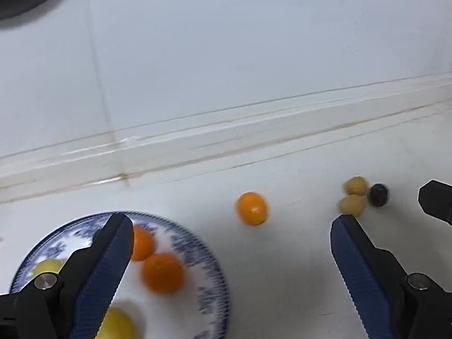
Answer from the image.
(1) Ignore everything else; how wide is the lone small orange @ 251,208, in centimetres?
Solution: approx. 3.4cm
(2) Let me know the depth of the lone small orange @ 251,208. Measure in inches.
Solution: approx. 12.7in
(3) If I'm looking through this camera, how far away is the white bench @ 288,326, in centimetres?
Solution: approx. 23.5cm
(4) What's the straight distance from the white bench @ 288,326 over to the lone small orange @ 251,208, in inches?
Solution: approx. 5.1in
